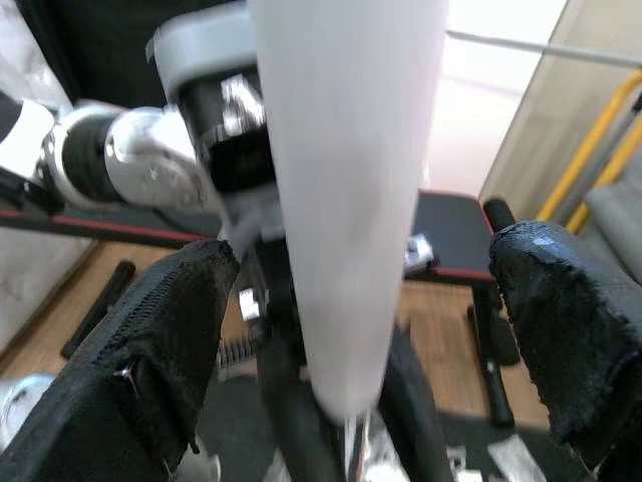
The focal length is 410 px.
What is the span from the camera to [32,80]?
1.03 m

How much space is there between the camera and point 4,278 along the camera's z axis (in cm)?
96.0

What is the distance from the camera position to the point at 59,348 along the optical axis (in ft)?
3.50

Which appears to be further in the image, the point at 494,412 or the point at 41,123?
the point at 494,412

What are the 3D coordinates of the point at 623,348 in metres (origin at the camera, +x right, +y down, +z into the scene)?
(0.046, 0.017, 0.062)

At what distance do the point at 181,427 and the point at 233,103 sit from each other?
0.09 metres

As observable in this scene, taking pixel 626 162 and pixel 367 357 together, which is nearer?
pixel 367 357

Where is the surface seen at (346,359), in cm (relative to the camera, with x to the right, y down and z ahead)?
(0.7, 3.6, 11.9)

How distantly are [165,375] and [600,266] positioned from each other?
0.08 m

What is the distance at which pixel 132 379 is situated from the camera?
6.0 centimetres

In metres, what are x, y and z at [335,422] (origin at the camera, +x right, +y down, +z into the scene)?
(0.005, 0.065, 0.141)

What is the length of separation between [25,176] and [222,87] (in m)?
0.18

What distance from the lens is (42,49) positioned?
1.05m

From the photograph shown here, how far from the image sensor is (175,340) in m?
0.07

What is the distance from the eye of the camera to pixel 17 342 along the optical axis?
3.425 ft

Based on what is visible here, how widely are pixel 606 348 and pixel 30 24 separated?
1327 millimetres

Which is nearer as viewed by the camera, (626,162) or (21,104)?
(21,104)

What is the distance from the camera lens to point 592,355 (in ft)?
0.22

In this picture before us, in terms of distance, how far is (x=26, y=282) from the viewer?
1.02 metres

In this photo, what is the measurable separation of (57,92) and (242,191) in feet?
4.04

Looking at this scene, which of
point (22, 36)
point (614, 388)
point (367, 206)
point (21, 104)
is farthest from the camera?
point (22, 36)

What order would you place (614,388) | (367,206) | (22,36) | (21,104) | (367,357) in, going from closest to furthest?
(614,388) < (367,206) < (367,357) < (21,104) < (22,36)
